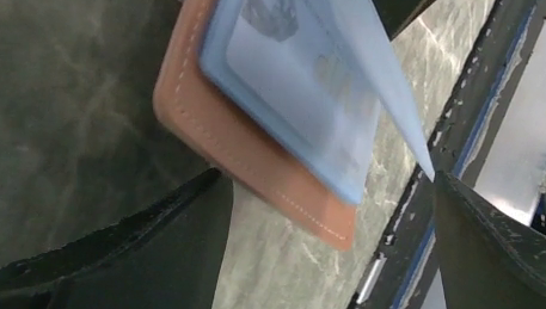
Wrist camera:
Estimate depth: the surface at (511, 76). I'd say 38.5 centimetres.
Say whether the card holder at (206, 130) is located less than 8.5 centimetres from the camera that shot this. Nope.
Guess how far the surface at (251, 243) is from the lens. The depth is 19.3 centimetres.
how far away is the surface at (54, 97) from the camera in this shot Around 11.7 centimetres.
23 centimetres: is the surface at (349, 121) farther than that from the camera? Nope.
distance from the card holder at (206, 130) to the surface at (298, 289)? Close to 13.4 centimetres.
